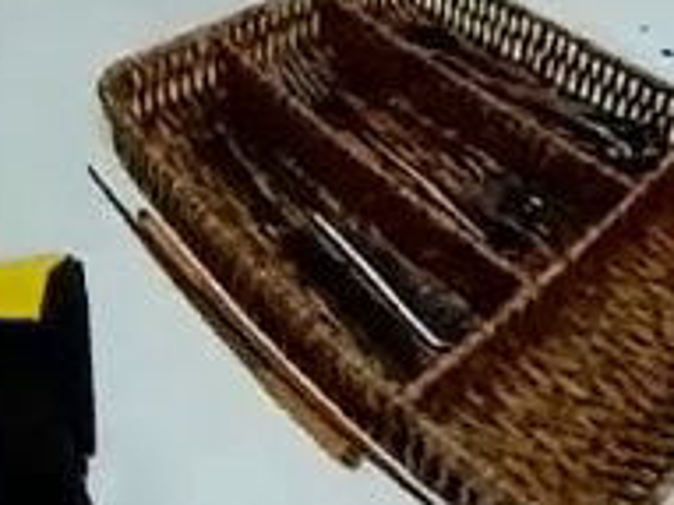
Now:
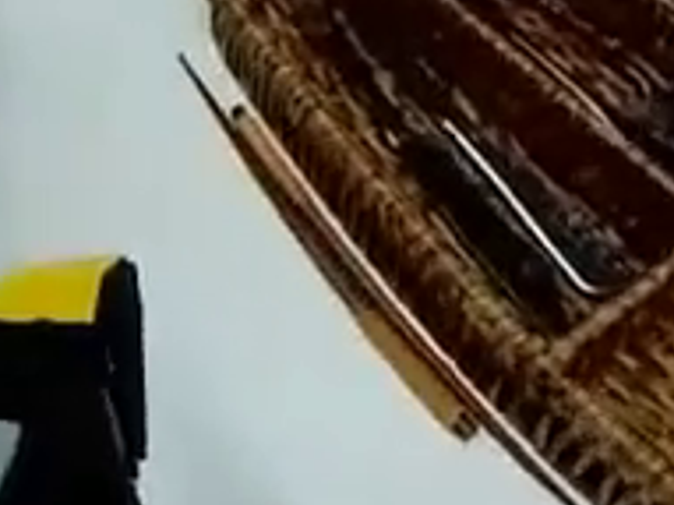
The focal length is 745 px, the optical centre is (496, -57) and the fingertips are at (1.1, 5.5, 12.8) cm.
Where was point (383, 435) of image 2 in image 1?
[286, 469]
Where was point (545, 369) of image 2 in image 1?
[400, 405]
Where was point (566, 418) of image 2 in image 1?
[421, 443]
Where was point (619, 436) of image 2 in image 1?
[462, 453]
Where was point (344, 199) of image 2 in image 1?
[235, 283]
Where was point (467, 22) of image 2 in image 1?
[323, 132]
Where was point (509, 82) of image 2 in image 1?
[363, 180]
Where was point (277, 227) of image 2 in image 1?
[184, 308]
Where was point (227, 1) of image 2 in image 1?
[126, 125]
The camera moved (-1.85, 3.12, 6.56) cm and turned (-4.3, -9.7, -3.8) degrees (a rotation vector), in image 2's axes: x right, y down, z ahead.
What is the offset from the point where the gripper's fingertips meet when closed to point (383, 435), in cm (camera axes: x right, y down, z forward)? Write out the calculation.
Match in image 1: (286, 469)
Lens distortion: too large to triangulate
Estimated depth ≈ 20.2 cm
Right of the camera ≈ -3.7 cm
Down from the camera ≈ 16.1 cm
From the fingertips = (right, down, depth) − fingertips = (-3.7, 16.1, 20.2) − (1.1, 5.5, 12.8) = (-4.8, 10.6, 7.4) cm
Between the fingers? no
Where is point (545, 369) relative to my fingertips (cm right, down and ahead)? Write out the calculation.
Match in image 1: (400, 405)
Lens distortion: too large to triangulate
Estimated depth ≈ 18.3 cm
Right of the camera ≈ 1.4 cm
Down from the camera ≈ 11.9 cm
From the fingertips = (right, down, depth) − fingertips = (1.4, 11.9, 18.3) − (1.1, 5.5, 12.8) = (0.3, 6.4, 5.5) cm
Between the fingers? no
